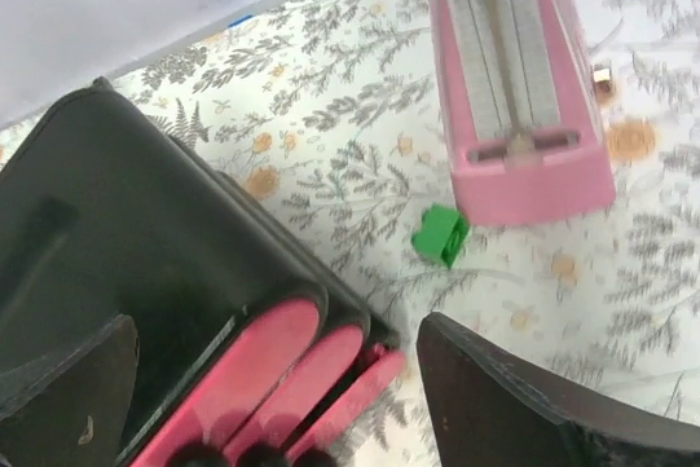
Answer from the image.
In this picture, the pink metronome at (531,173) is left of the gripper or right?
Right.
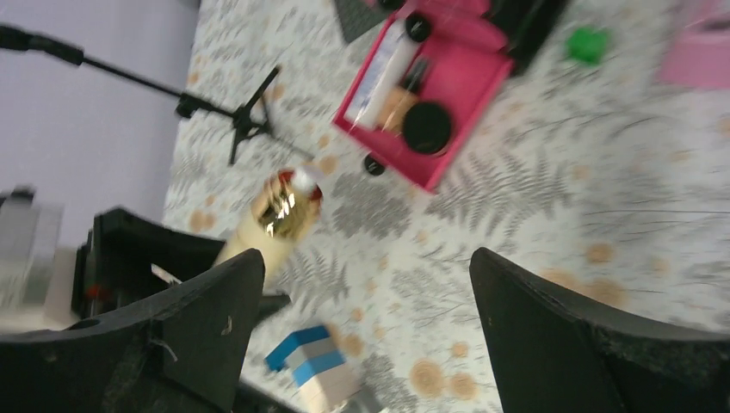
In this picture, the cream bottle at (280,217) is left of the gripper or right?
Left.
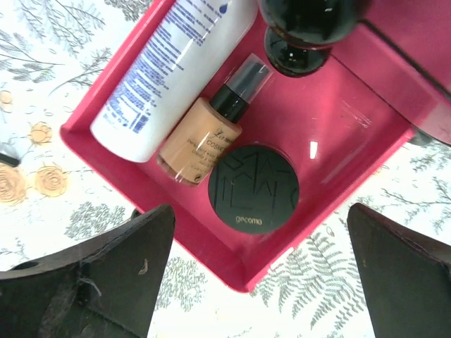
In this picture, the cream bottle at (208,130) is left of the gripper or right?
Left.
